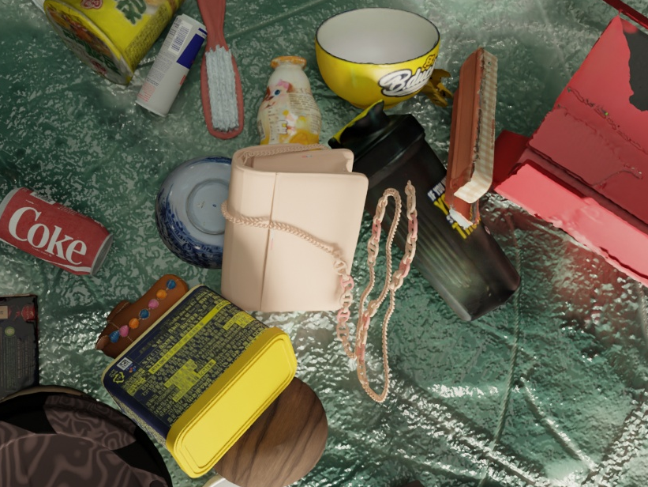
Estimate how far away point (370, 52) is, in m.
0.664
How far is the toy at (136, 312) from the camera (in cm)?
65.1
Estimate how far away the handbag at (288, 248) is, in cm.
60.0
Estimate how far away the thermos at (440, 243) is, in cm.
69.4
